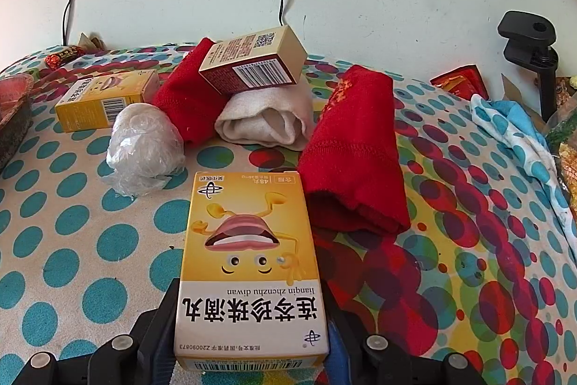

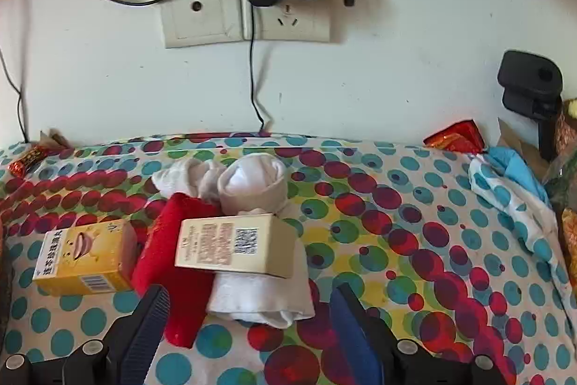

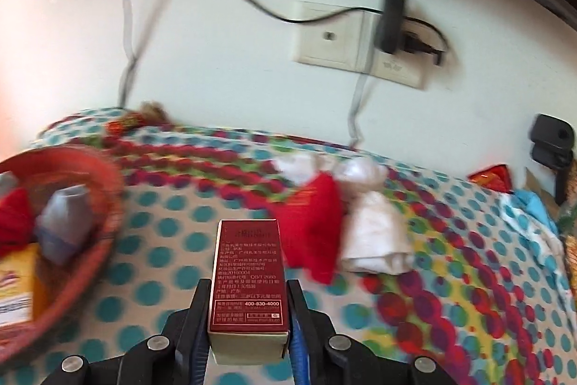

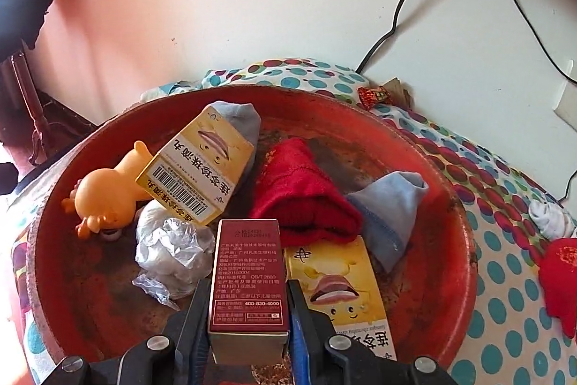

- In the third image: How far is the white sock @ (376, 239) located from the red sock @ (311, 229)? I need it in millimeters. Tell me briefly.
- Measured point to point, the white sock @ (376, 239) and the red sock @ (311, 229) are 55 millimeters apart.
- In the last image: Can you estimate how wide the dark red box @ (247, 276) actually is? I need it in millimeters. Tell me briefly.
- The physical width of the dark red box @ (247, 276) comes out to 28 millimeters.
